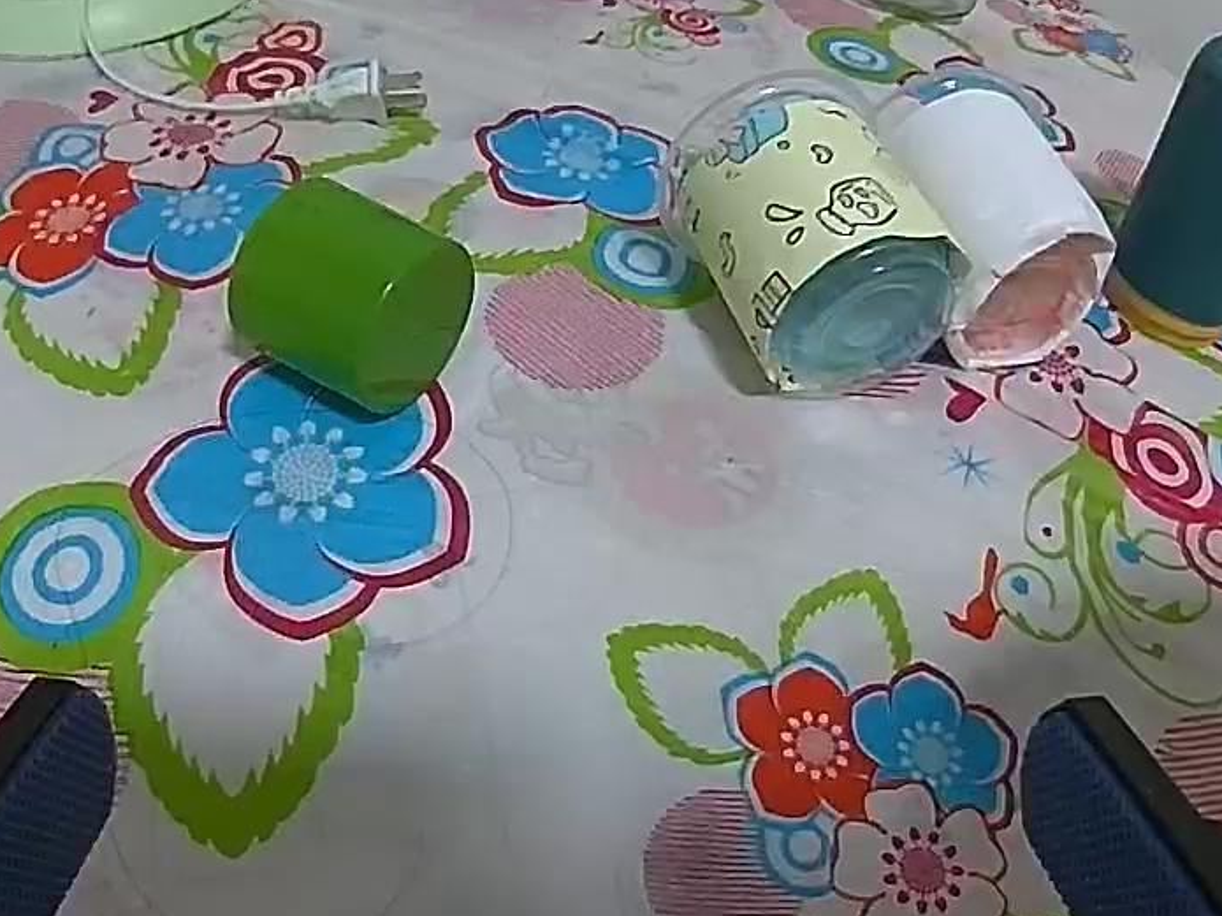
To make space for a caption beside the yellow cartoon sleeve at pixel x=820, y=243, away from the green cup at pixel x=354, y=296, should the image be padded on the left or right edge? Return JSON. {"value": "right"}
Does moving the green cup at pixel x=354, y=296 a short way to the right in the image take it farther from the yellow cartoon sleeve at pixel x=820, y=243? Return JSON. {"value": "no"}
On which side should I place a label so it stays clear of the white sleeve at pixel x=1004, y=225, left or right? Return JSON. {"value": "left"}
